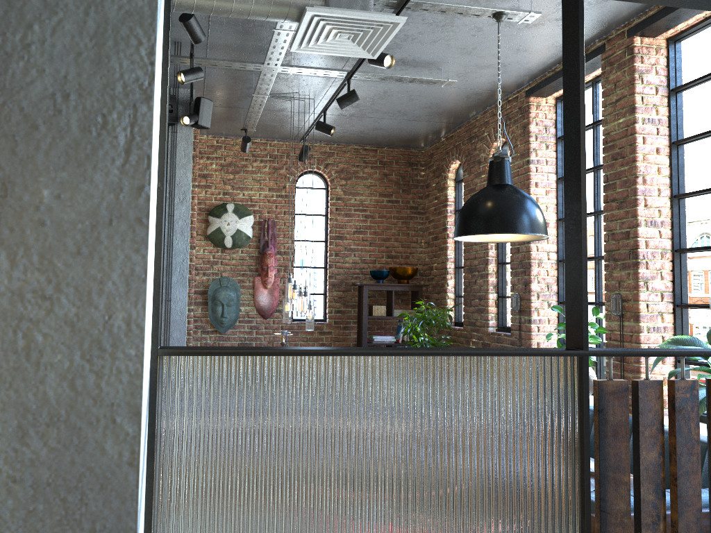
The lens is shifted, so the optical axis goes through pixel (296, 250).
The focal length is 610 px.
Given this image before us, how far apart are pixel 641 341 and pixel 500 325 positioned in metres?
1.93

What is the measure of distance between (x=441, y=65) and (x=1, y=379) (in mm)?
4560

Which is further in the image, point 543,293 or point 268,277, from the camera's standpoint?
point 268,277

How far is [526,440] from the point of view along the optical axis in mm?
1030

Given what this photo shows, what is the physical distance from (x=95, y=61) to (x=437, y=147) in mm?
6483

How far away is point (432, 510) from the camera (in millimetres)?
993

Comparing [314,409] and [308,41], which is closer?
[314,409]

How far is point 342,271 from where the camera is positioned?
711 centimetres

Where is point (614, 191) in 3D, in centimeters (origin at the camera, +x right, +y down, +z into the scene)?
(209, -39, 403)

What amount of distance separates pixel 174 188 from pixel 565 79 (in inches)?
177

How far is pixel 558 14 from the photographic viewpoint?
3874 mm

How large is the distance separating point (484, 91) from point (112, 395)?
5.18m

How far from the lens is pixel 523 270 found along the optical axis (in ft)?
16.7

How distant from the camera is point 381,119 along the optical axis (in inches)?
245

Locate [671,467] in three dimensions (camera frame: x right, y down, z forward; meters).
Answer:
(0.66, 0.38, 1.08)

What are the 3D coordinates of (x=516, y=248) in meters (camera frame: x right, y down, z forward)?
(1.86, -0.02, 5.20)

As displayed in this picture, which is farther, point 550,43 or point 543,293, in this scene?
point 543,293

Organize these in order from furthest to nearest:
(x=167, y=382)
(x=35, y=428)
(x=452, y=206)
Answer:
(x=452, y=206) > (x=167, y=382) > (x=35, y=428)

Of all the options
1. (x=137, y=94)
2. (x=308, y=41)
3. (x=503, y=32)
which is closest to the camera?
(x=137, y=94)

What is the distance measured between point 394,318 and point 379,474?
6.29 meters

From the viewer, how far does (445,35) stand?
422 cm

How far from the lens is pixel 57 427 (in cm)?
77

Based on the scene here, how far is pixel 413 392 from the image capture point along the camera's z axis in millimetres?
1001
